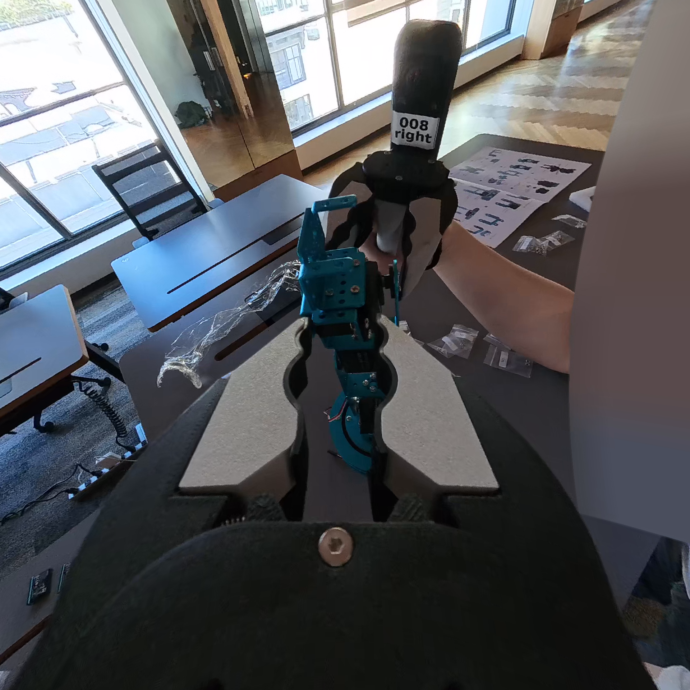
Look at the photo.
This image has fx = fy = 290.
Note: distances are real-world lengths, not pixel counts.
The distance of point (462, 525) from point (130, 343) is about nine feet.
From the lens, point (188, 5) is about six feet away.
The camera sees point (119, 401) at a depth of six feet.
The depth of point (280, 98) is eight feet.
In this image, the depth of point (278, 76) is roughly ten feet.
The range from the camera to point (130, 343) is seven feet.
